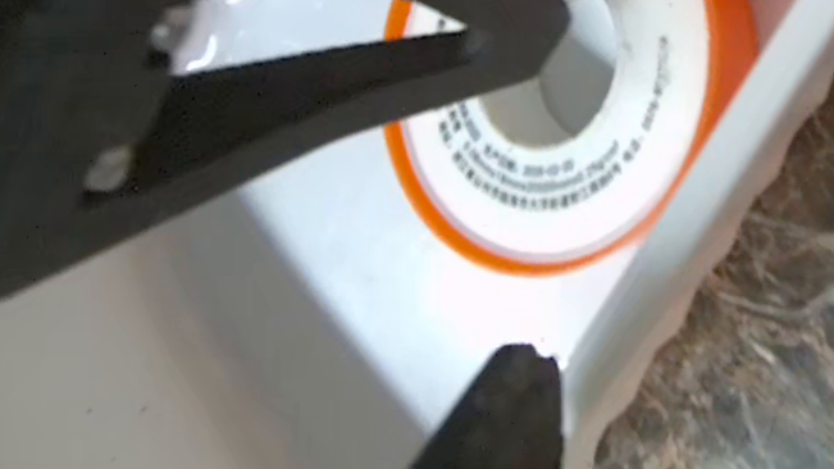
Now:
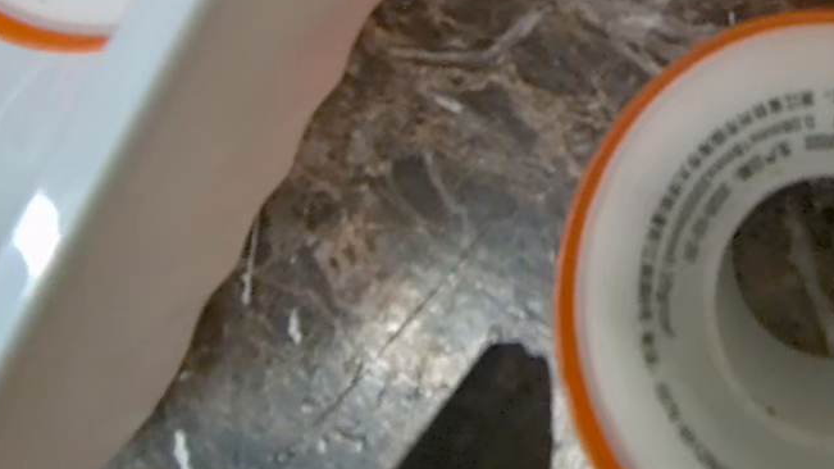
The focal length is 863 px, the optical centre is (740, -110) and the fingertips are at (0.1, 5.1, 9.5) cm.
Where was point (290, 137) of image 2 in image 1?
[645, 366]
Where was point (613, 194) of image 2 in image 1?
out of view
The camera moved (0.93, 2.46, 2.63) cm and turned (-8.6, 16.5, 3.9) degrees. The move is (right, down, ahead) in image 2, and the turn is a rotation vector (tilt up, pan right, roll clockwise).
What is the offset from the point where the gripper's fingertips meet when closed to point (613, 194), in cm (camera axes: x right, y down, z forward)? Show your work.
Same point in image 1: out of view, so can't triangulate
Depth by eye ≈ 11.3 cm
Right of the camera ≈ -1.7 cm
Down from the camera ≈ 3.7 cm
From the fingertips = (right, down, depth) - fingertips = (-1.7, 3.7, 11.3) - (0.1, 5.1, 9.5) = (-1.8, -1.4, 1.8) cm
Between the fingers? no
